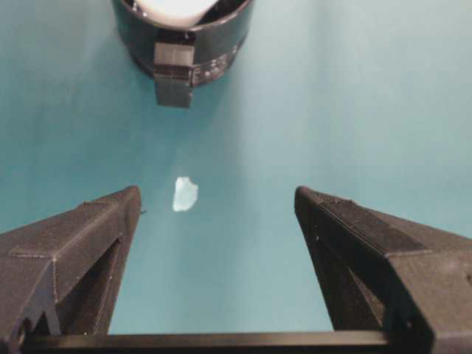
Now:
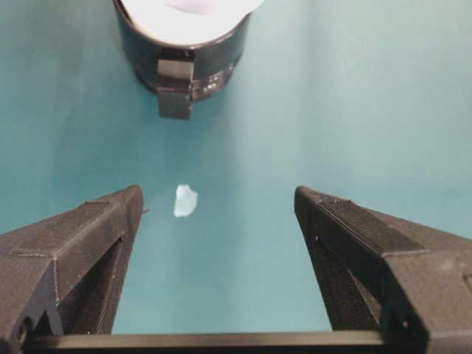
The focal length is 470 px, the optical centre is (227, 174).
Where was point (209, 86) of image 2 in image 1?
[211, 71]
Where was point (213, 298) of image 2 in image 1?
[215, 298]
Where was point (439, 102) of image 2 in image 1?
[455, 89]
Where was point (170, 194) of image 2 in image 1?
[169, 187]
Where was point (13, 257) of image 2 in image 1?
on the gripper
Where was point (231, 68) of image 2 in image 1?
[235, 52]
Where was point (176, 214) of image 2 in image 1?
[175, 209]
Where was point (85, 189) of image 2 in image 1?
[78, 181]
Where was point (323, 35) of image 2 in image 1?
[333, 15]
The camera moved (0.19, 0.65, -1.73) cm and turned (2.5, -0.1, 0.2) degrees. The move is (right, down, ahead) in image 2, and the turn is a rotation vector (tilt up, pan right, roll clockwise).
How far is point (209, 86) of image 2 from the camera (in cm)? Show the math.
In image 1: (211, 71)
Lens distortion: small
Corrected for the turn = (211, 71) rotated by (-2.5, 0.1, -0.2) degrees = (212, 92)
Disparity in y = 92 − 86 = 6 px, too small to triangulate
Depth by eye ≈ 26.9 cm
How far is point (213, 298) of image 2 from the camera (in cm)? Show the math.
In image 1: (215, 298)
Lens distortion: small
Corrected for the turn = (215, 298) rotated by (-2.5, 0.1, -0.2) degrees = (216, 320)
Disparity in y = 320 − 298 = 22 px
Pixels from centre = 320 − 174 = 146 px
Depth = (focal length × move down − pixels from centre × move ahead) / disparity = (470 × 0.65 − 146 × (-1.73)) / 22 = (305.5 − (-252.58)) / 22 = 558.08 / 22 = 25.4 cm
